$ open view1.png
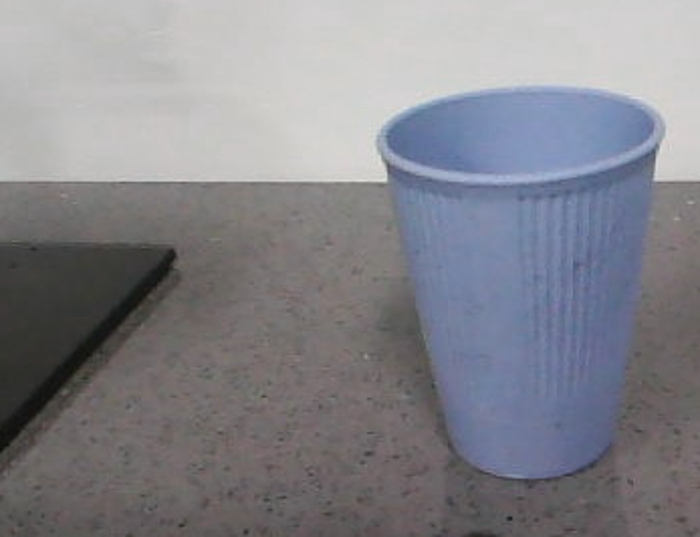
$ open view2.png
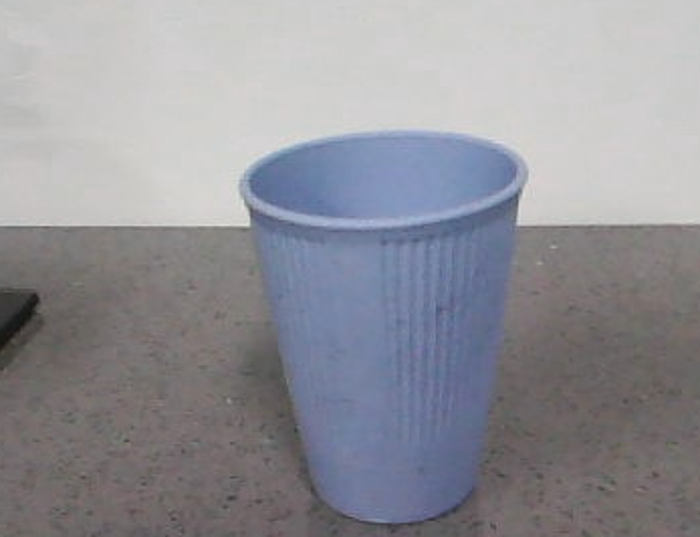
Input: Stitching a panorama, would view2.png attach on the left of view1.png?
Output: no
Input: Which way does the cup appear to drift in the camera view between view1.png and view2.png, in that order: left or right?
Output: left
